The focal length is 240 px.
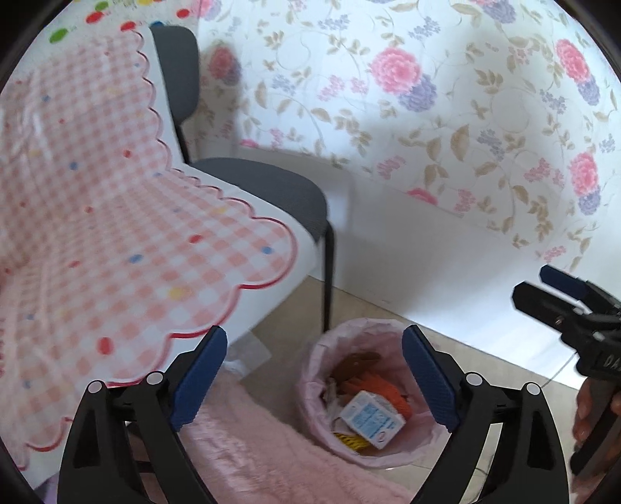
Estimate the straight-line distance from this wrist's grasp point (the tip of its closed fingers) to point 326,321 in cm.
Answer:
40.9

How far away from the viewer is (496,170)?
0.368 metres

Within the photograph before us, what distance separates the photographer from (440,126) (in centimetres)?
38.1

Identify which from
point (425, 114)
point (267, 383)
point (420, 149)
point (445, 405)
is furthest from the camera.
point (267, 383)

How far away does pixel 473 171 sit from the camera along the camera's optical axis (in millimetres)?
399

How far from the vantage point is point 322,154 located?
1.806 feet

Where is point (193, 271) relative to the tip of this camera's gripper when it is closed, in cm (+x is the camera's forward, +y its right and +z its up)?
(7.4, -11.1, 2.8)

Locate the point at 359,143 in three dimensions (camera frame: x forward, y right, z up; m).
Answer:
(0.491, 0.108, 0.277)

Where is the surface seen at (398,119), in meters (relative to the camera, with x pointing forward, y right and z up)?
(0.415, 0.181, 0.307)

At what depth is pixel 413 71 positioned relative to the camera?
0.331 metres

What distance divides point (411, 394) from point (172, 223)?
0.515 m

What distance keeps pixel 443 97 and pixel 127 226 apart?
1.939 ft

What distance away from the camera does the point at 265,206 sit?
0.285 meters

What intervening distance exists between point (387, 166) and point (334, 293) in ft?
1.520

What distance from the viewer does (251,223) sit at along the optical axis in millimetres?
261

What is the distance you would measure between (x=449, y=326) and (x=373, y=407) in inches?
18.92

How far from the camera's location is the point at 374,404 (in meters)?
0.361

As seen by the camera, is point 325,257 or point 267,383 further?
point 267,383

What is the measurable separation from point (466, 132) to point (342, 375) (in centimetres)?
58.4

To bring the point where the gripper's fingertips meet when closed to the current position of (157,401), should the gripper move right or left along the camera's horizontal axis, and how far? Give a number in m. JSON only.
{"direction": "left", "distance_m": 0.047}

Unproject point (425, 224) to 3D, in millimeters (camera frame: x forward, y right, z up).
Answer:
(534, 275, 97)

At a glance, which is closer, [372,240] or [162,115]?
[162,115]

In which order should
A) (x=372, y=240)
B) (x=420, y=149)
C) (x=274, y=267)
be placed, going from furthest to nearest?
(x=372, y=240)
(x=420, y=149)
(x=274, y=267)

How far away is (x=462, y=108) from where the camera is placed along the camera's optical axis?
33.1 centimetres

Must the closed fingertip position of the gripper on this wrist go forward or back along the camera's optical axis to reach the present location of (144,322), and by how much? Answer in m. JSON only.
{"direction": "forward", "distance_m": 0.028}

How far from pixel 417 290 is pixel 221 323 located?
2.026 ft

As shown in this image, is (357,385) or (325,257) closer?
(325,257)
